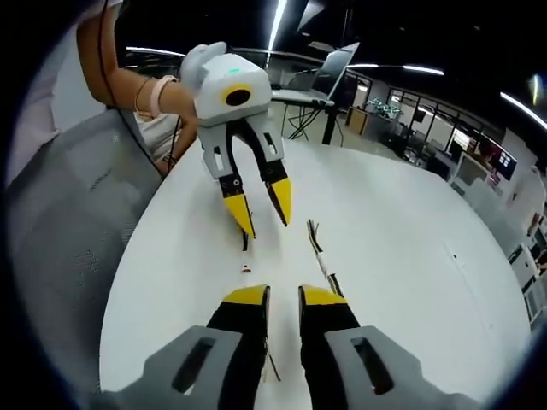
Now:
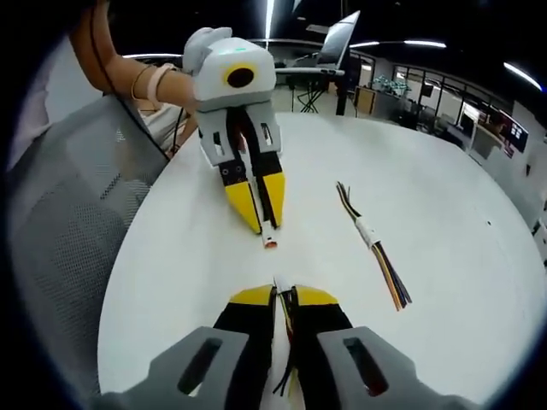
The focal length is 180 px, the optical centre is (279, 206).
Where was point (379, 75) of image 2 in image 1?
[373, 97]
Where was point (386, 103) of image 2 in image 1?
[378, 126]
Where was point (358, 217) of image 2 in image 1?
[320, 252]
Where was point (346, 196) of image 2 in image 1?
[313, 232]
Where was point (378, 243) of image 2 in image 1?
[333, 275]
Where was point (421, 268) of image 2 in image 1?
[371, 298]
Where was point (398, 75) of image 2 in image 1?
[393, 99]
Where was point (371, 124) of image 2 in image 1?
[355, 155]
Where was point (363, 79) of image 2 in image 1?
[358, 100]
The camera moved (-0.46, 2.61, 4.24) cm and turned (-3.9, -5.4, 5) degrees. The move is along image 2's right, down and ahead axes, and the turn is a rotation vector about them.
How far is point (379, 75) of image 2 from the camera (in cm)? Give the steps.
Match in image 1: (373, 97)
Lens distortion: too large to triangulate
Depth ≈ 351.0 cm
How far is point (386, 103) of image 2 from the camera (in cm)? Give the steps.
Match in image 1: (378, 126)
Lens distortion: too large to triangulate
Depth ≈ 341.8 cm
